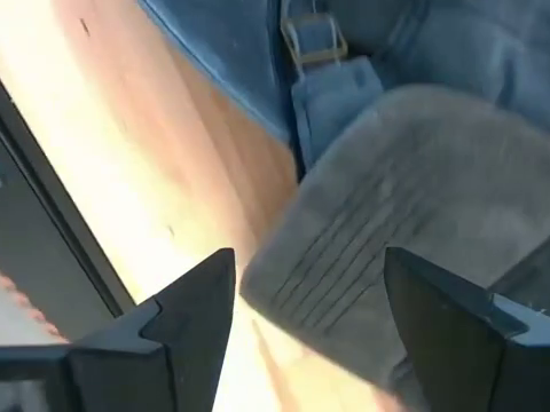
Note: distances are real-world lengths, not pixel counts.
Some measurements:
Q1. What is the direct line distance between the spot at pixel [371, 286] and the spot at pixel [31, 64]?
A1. 6.5 inches

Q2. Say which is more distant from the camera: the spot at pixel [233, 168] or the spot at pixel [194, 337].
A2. the spot at pixel [233, 168]

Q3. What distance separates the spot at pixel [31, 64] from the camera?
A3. 6.1 inches

